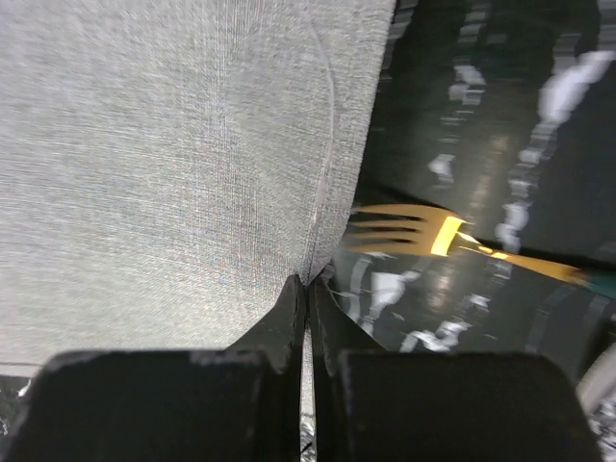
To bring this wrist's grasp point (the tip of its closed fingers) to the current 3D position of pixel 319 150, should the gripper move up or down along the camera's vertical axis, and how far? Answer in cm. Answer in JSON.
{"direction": "up", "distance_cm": 5.3}

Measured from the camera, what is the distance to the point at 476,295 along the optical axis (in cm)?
18.2

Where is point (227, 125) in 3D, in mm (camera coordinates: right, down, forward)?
(-33, -43, 149)

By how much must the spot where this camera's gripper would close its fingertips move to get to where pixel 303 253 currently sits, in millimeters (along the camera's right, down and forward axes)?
(-2, -11, 19)

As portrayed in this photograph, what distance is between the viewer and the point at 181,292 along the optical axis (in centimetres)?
18.5

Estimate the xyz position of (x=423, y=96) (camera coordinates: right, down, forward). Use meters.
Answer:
(0.043, -0.053, 0.145)

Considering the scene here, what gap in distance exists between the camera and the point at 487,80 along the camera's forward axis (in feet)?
0.463

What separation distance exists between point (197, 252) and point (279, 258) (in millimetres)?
38

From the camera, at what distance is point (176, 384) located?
0.032m

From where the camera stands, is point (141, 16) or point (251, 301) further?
point (251, 301)

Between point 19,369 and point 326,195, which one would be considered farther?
point 19,369

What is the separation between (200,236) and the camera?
171 mm

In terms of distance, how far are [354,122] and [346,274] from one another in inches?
2.83

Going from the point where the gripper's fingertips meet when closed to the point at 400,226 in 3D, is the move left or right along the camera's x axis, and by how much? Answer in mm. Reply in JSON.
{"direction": "right", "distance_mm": 41}

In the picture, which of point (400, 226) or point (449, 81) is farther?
point (400, 226)

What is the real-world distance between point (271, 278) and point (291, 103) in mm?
80

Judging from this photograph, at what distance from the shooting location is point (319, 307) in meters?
0.106

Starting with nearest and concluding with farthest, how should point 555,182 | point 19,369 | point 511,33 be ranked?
point 511,33, point 555,182, point 19,369

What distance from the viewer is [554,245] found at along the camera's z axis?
0.169 m

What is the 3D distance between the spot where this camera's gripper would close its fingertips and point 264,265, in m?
0.034

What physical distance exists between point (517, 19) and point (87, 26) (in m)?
0.156

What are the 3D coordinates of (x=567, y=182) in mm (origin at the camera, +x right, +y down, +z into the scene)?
(107, -22, 156)

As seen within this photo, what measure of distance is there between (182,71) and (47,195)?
87 millimetres

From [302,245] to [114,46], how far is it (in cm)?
10.6

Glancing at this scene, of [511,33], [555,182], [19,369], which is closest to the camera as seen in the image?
[511,33]

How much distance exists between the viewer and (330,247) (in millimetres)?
164

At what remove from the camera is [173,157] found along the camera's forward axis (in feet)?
0.513
